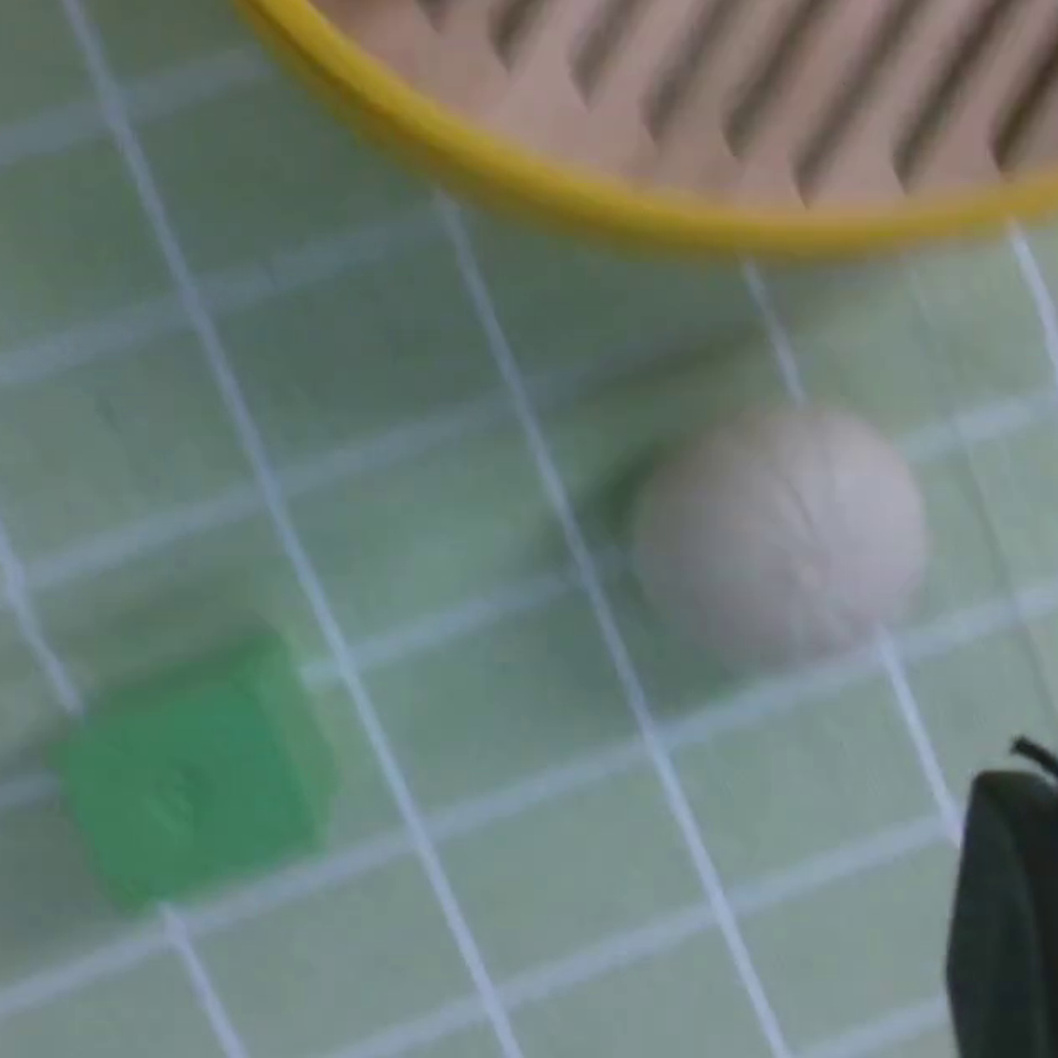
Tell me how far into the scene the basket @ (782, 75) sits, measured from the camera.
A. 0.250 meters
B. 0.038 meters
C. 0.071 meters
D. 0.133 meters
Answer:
A
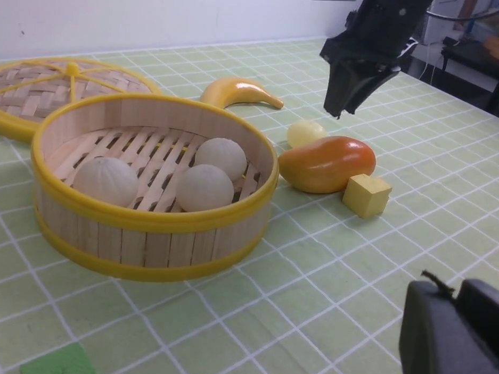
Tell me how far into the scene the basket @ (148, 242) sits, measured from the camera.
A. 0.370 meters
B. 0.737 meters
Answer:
A
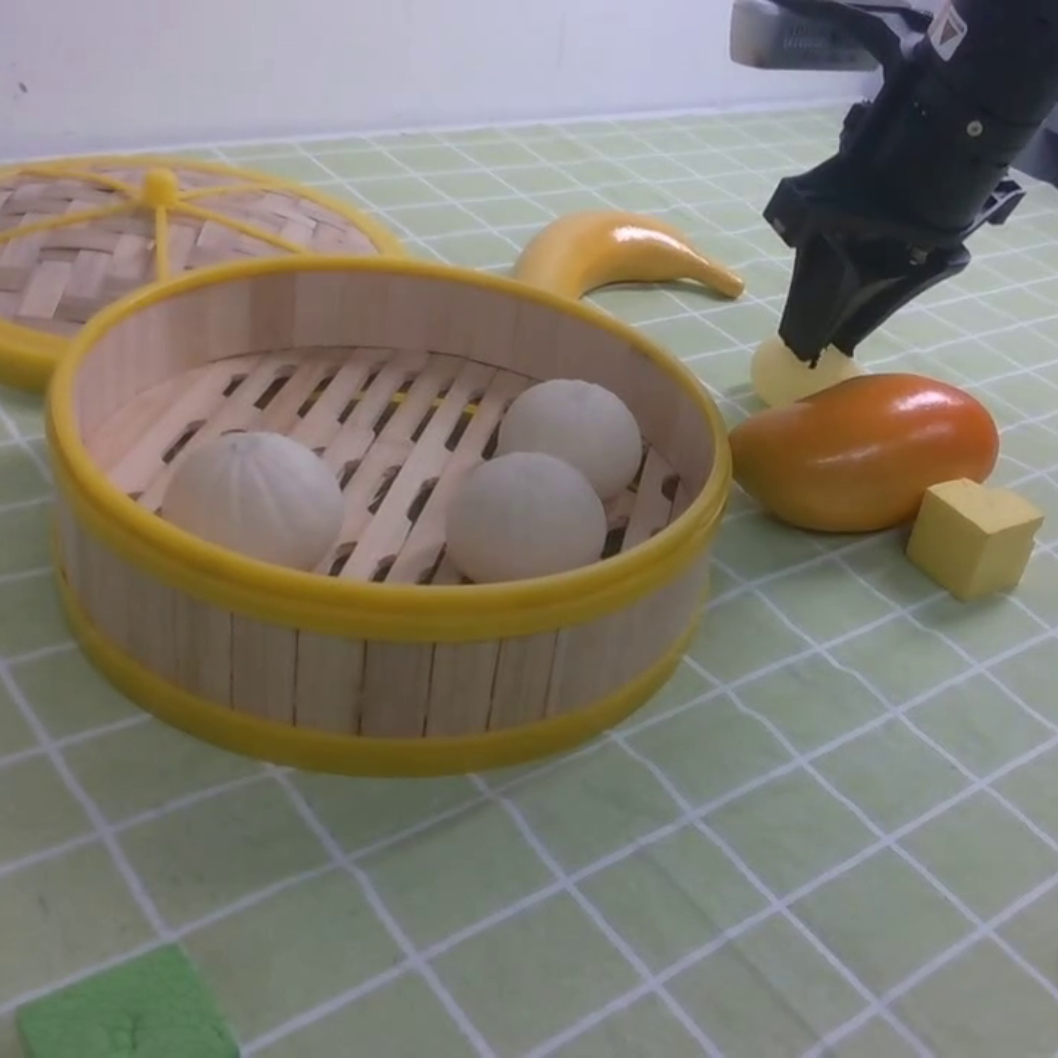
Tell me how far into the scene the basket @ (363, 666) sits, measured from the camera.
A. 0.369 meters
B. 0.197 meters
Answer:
A
